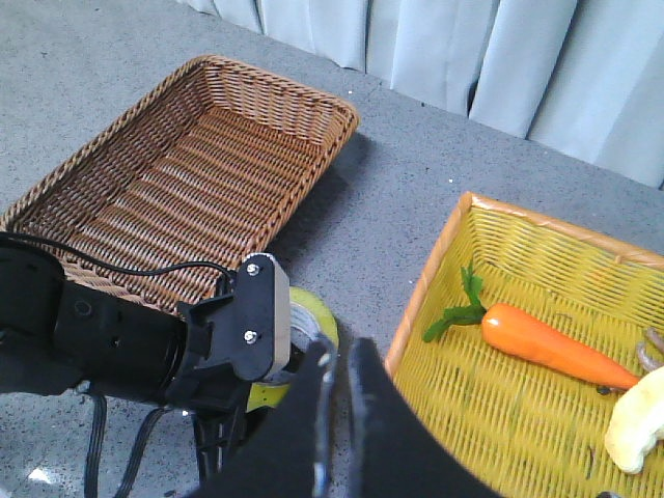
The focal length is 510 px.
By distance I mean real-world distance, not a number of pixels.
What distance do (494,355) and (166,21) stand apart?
692mm

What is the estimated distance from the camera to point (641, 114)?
0.55 meters

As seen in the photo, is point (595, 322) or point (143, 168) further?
point (143, 168)

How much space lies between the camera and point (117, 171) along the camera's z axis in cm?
57.0

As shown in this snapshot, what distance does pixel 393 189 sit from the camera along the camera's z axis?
1.971ft

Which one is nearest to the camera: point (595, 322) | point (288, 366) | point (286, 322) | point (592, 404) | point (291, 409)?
point (291, 409)

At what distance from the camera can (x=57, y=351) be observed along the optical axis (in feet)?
0.82

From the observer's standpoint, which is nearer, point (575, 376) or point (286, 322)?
point (286, 322)

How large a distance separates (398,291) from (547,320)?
0.14 metres

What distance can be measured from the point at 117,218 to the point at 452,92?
429mm

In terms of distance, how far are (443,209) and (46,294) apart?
42.9 cm

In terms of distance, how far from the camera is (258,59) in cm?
74.4

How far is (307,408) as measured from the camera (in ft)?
0.27

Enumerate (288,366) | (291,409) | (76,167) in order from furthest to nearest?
(76,167) > (288,366) > (291,409)

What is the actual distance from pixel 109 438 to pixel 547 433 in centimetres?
36.8

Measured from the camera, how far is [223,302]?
0.31 meters

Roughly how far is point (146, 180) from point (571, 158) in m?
0.51

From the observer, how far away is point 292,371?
412mm

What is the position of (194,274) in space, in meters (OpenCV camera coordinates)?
(-0.142, 0.036, 0.510)

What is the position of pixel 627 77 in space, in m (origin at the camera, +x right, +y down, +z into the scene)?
(0.300, -0.166, 0.528)

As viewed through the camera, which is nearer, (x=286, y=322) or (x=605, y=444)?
(x=286, y=322)

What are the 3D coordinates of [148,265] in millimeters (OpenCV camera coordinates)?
(-191, 27, 519)

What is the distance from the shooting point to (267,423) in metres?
0.08
